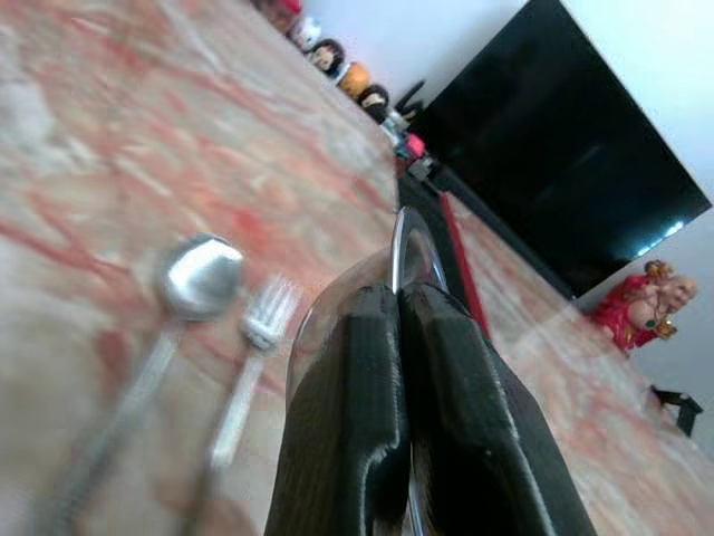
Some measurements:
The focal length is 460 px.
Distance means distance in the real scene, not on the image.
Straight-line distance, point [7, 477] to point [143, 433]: 5cm.
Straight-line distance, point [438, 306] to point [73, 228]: 22cm.
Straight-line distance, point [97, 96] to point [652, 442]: 91cm.
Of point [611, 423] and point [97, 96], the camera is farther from point [611, 423].
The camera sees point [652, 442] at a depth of 77cm.
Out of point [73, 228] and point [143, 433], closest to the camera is point [143, 433].
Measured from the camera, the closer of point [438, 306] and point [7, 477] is point [438, 306].
